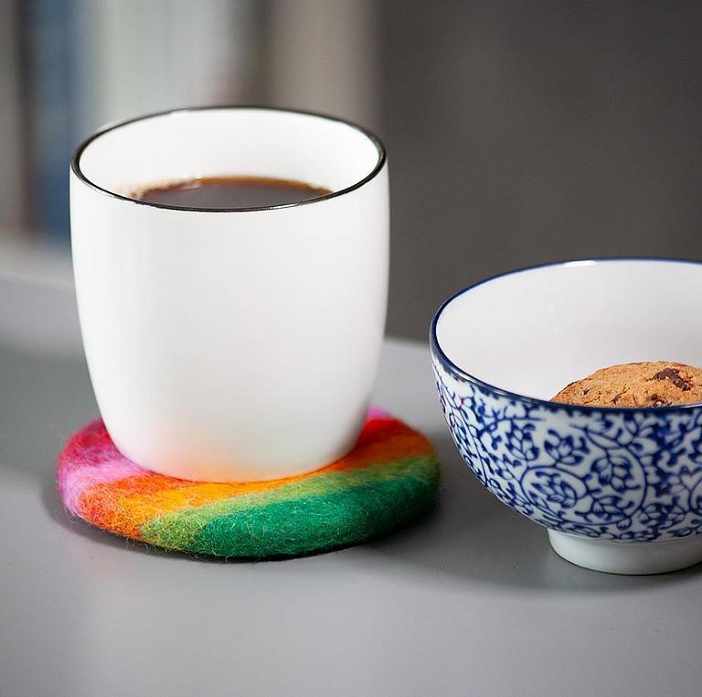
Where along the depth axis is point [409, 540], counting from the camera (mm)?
481 mm

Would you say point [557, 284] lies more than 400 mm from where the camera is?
yes

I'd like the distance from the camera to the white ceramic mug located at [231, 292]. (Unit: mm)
467 mm

